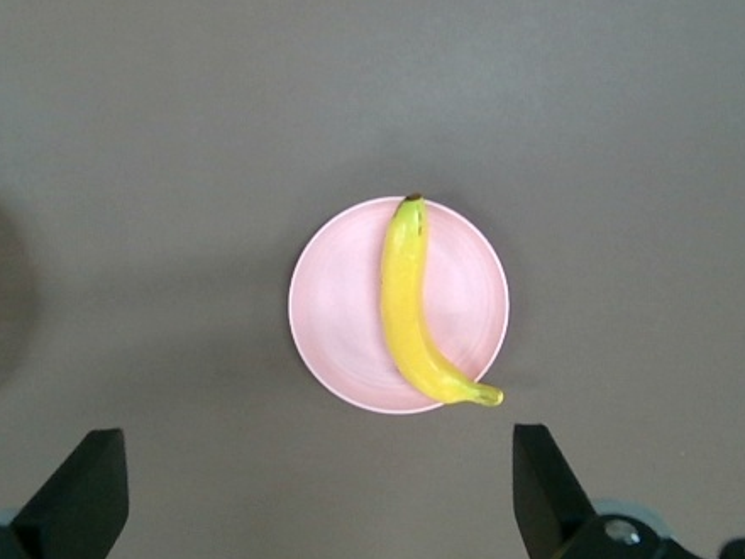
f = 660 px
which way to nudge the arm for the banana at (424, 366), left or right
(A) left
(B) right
(B) right
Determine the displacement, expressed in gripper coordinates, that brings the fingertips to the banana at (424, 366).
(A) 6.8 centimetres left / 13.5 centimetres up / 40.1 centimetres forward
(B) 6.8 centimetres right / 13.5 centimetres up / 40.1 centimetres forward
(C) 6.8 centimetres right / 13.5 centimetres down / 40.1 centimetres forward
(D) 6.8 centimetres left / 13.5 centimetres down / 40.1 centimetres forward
(C) 6.8 centimetres right / 13.5 centimetres down / 40.1 centimetres forward
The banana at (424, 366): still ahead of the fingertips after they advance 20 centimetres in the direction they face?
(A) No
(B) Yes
(B) Yes
